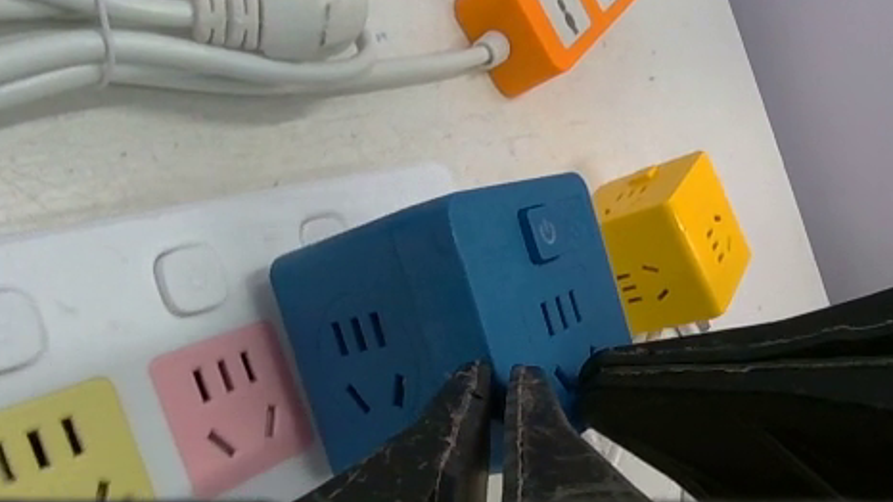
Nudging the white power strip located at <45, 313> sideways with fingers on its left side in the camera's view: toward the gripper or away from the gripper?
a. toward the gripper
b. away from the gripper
a

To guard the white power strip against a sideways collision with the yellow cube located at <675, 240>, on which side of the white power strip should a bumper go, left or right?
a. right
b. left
a

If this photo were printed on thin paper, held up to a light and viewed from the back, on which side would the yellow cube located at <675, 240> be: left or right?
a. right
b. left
b

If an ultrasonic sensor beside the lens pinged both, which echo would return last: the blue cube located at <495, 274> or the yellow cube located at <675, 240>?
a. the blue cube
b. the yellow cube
b

